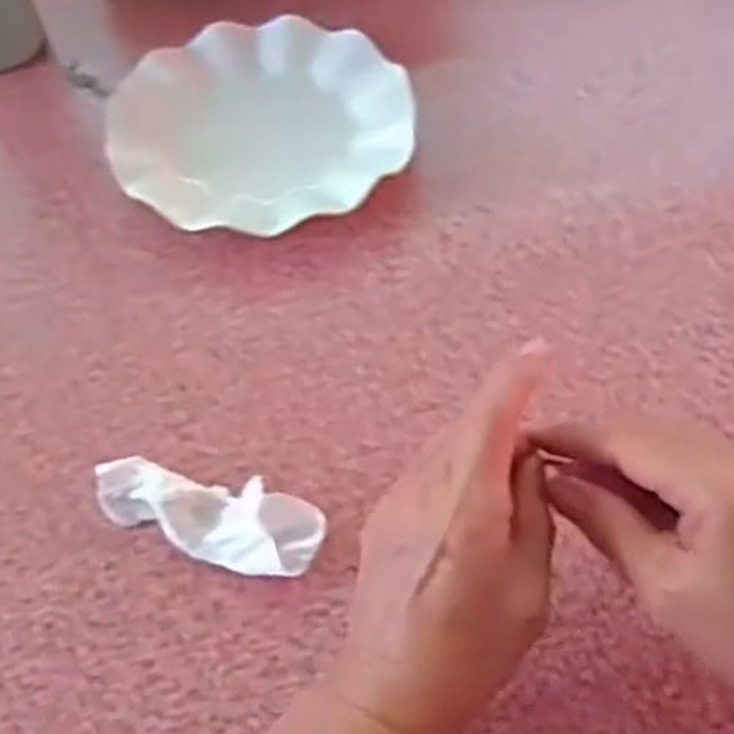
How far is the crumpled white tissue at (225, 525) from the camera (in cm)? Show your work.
Opposite edges: (94, 471), (322, 547)
Real span ≈ 11.5 cm
Apparent span = √((322 - 94)² + (547 - 471)²) = 240 px
Focal length ≈ 980 px
Depth = focal length × real span / apparent span = 980 × 11.5 / 240 = 47.0 cm
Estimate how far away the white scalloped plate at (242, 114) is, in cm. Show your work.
Opposite edges: (104, 125), (417, 125)
Real span ≈ 19.7 cm
Apparent span = 417 - 104 = 313 px
Depth = focal length × real span / apparent span = 980 × 19.7 / 313 = 61.7 cm
